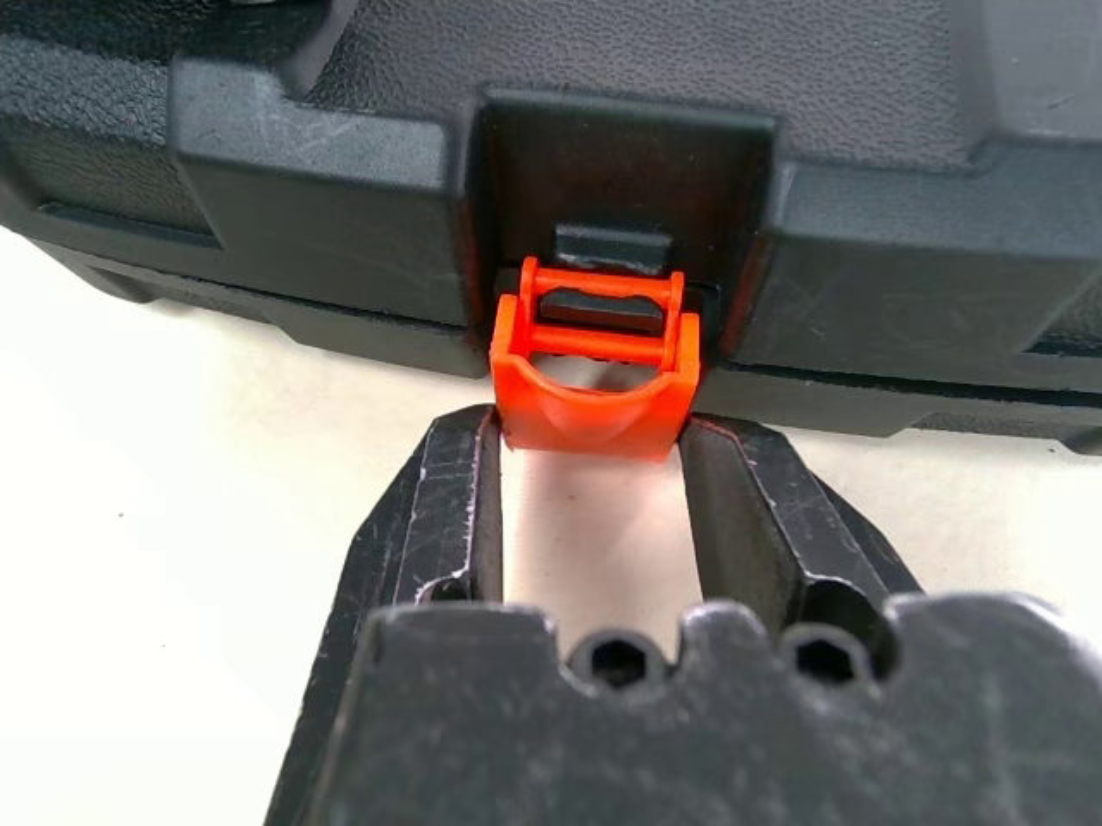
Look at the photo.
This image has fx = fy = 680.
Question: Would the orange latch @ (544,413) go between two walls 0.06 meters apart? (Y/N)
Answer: Y.

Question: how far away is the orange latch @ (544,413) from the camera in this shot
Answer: 94 millimeters.

